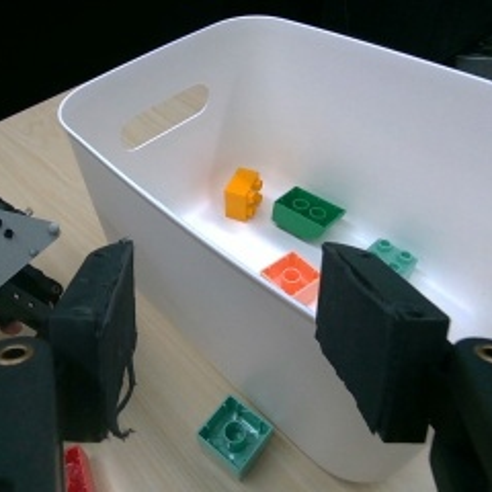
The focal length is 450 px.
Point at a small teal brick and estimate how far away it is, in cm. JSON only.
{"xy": [234, 435], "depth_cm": 26.0}
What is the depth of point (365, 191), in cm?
33.5
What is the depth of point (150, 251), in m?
0.246
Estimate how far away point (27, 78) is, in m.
0.905
